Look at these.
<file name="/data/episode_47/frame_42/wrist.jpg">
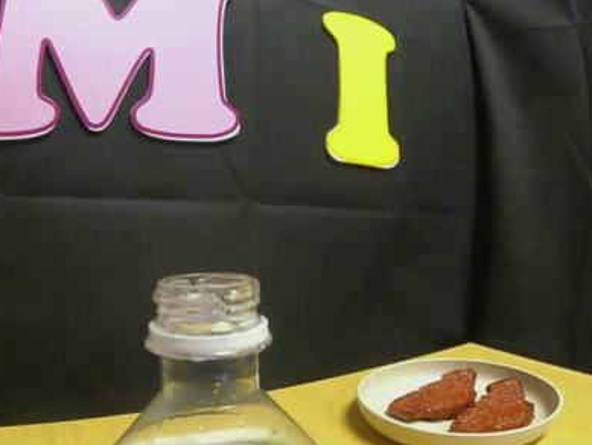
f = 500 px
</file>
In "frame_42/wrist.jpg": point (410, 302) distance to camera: 823 millimetres
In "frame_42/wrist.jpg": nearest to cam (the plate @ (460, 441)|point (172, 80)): the plate @ (460, 441)
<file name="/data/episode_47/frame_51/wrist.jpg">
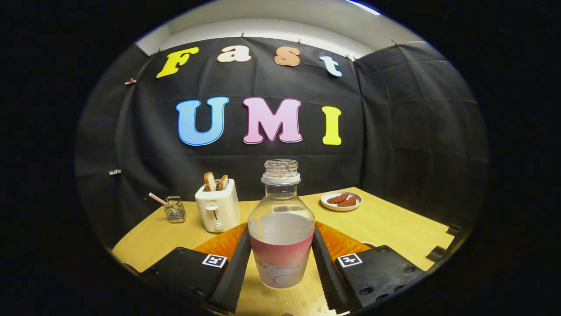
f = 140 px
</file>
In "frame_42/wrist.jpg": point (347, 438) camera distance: 394 millimetres
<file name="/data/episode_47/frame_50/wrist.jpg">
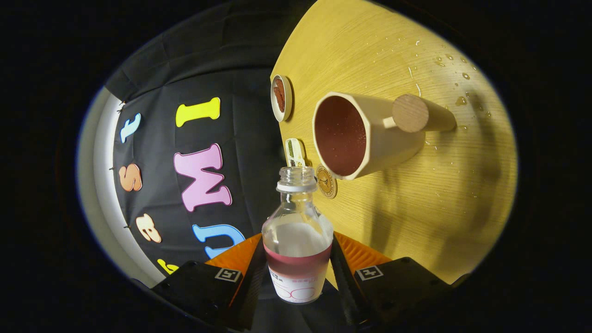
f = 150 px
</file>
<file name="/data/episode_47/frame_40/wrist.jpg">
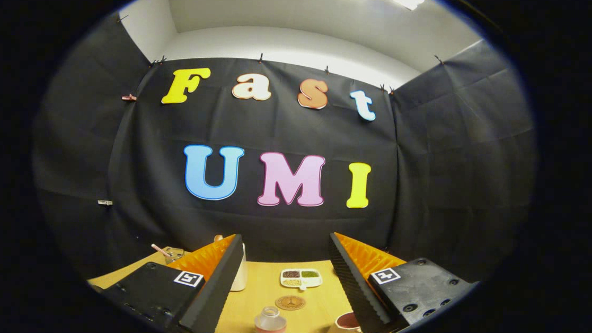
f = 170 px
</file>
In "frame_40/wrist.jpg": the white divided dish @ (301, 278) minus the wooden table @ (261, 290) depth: 93 millimetres
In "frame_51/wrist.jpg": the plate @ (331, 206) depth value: 549 millimetres
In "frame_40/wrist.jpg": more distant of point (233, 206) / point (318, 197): point (318, 197)
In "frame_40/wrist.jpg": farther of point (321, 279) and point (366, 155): point (366, 155)
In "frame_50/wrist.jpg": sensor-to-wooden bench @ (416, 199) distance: 160 millimetres
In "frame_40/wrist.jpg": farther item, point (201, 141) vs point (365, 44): point (365, 44)
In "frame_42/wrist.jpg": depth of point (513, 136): 951 millimetres
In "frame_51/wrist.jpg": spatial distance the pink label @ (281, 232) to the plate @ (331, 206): 511 millimetres
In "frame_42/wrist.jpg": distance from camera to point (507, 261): 939 millimetres
